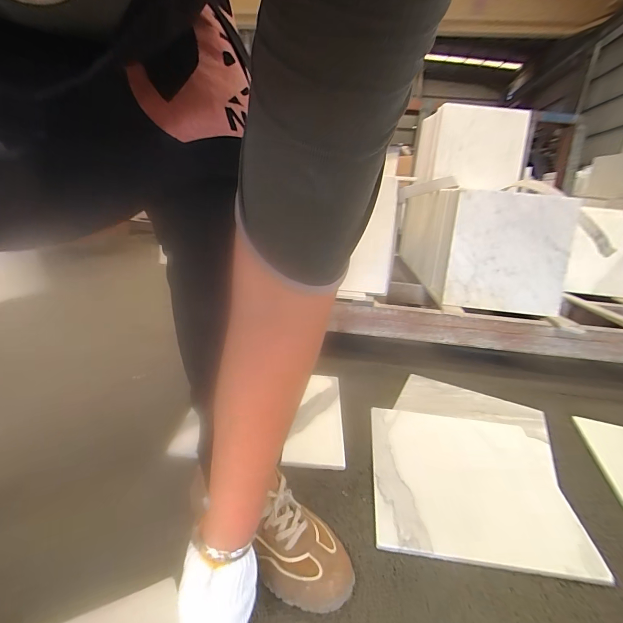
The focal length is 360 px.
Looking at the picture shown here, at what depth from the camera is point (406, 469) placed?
0.60 m

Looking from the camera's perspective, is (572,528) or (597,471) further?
(597,471)

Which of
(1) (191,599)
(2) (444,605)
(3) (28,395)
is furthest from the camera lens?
(3) (28,395)

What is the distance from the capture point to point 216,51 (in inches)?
12.21

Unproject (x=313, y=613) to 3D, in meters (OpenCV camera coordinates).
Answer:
(0.002, 0.339, 0.401)

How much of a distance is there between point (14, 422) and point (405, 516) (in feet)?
2.07

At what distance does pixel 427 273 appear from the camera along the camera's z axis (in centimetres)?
114.4

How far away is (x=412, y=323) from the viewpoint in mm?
897

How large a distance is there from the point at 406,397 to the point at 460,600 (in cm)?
41.2

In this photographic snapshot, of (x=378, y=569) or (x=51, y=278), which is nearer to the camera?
(x=378, y=569)

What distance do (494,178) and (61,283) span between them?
1.21m

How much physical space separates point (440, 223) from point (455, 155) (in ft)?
0.95

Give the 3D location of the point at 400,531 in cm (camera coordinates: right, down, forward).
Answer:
(12.5, 30.6, 49.7)

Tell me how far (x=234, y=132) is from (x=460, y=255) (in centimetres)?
75.4

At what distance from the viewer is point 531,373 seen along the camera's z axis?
1.04m

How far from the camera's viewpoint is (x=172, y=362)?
2.341 ft

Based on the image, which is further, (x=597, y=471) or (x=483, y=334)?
(x=483, y=334)

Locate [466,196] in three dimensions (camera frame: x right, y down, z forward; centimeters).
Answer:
(37.2, -27.6, 86.4)

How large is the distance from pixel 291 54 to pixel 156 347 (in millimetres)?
651

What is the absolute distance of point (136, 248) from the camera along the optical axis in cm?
77.0

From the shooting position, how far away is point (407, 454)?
64.1 centimetres

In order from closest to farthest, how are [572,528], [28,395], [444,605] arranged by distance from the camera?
[444,605], [572,528], [28,395]

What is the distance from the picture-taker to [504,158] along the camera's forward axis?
1.15 m
